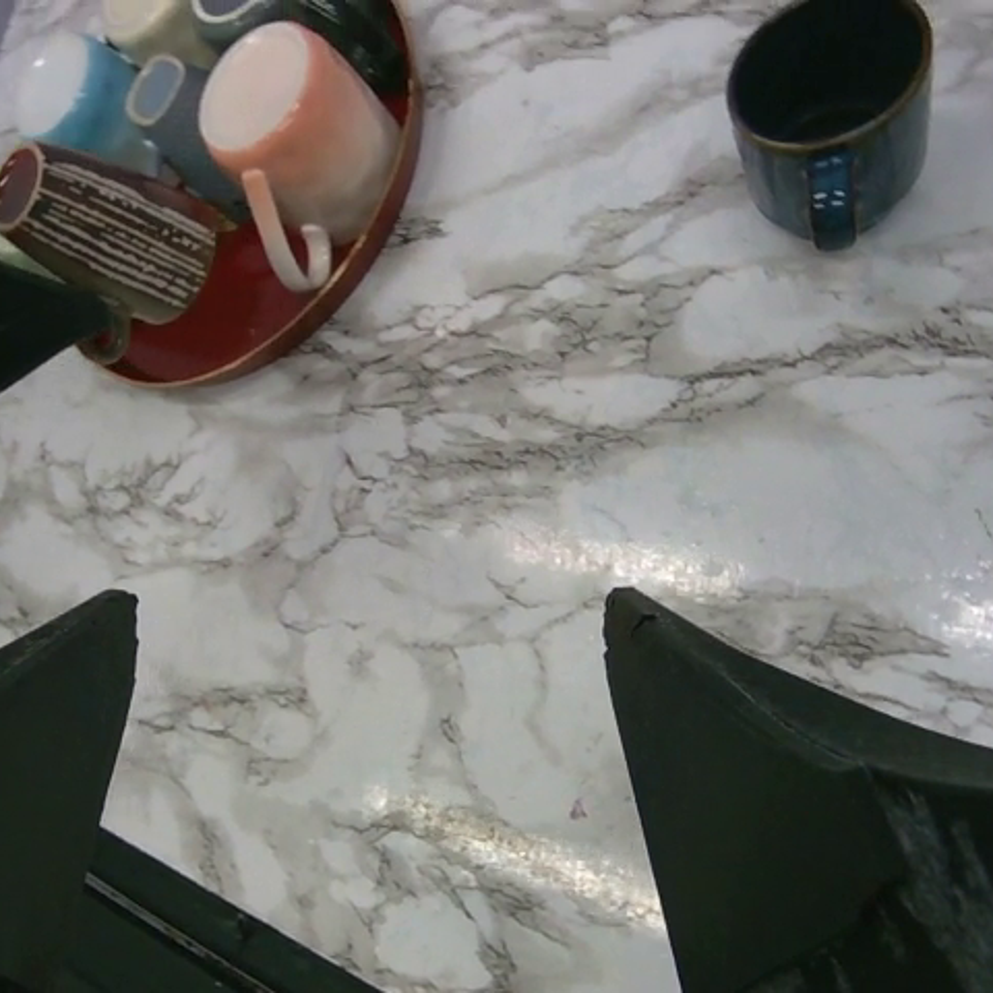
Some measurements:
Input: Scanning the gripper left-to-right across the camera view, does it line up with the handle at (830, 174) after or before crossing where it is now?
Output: After
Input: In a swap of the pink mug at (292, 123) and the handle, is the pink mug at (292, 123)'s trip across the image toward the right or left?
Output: Right
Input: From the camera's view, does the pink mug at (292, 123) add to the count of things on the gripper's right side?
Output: No
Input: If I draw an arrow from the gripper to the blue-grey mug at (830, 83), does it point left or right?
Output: Right
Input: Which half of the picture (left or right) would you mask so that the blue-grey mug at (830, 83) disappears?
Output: Right
